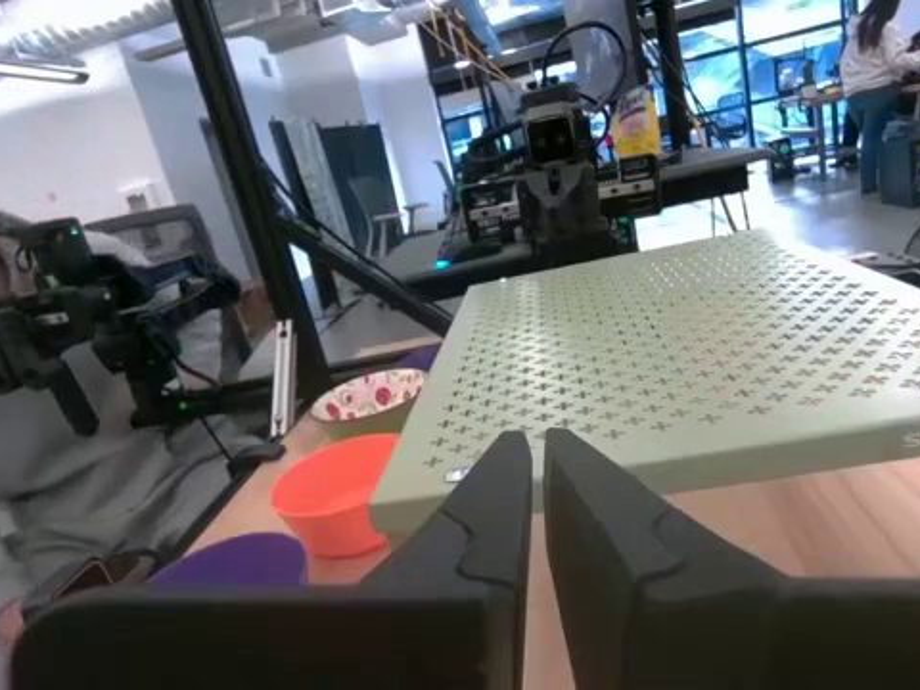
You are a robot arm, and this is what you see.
Input: Side of the orange mini bowl @ (322, 489) with respect to the end effector: left or right? Reply in plain English.
Output: From what I can see, left.
Input: So how far away from us is the orange mini bowl @ (322, 489) in this picture? Reply in plain English.
Output: Estimated at 0.514 m.
